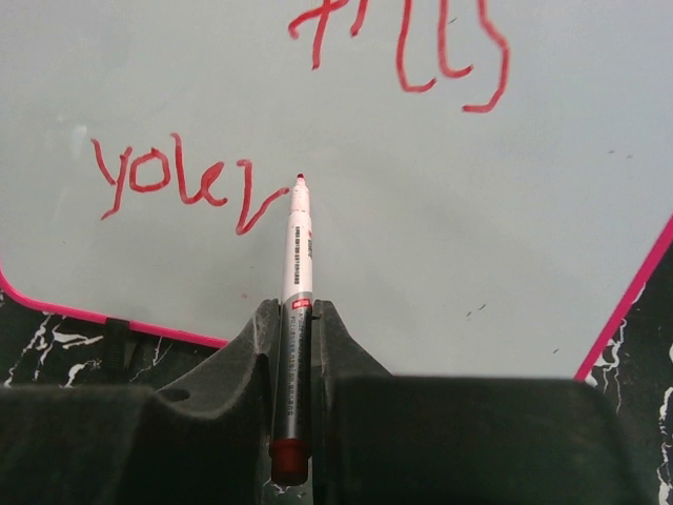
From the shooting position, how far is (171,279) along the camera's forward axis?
250 mm

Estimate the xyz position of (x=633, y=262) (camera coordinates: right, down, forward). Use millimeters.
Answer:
(148, 5, 231)

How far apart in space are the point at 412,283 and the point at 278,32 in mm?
137

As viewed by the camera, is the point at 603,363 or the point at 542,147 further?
the point at 603,363

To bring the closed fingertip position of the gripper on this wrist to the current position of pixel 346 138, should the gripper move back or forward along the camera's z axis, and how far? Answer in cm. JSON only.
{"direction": "forward", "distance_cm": 6.2}

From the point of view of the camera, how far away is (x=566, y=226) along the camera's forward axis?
22.4 cm

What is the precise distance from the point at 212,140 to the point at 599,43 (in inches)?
6.70

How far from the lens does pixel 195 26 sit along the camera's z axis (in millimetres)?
192

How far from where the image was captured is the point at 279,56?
0.195m

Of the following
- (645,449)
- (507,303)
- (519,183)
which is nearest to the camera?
(519,183)

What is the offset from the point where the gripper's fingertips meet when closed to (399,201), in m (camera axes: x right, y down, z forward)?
(0.043, -0.044, 0.074)

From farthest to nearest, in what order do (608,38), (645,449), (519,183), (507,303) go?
(645,449), (507,303), (519,183), (608,38)

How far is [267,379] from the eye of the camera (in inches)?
3.26

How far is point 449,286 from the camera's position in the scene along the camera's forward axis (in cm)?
24.3

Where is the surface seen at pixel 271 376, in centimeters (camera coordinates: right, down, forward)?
(-1.2, 2.3, 8.4)

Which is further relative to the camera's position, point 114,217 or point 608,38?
point 114,217

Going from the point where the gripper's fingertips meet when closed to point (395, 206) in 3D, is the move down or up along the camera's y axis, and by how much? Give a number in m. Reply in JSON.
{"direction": "up", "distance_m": 0.041}

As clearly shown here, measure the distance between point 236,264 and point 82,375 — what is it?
5.04 inches

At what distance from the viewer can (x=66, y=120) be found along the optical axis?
0.212m

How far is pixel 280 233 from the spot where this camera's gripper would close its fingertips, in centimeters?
9.2

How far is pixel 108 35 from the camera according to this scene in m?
0.194

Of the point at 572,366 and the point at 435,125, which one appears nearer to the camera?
the point at 435,125

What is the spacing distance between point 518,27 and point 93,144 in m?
0.198

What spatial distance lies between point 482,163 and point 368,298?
9.0 centimetres

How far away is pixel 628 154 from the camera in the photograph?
8.15 inches

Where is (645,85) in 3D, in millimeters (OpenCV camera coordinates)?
(129, -70, 194)

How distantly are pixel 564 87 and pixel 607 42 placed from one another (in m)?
0.022
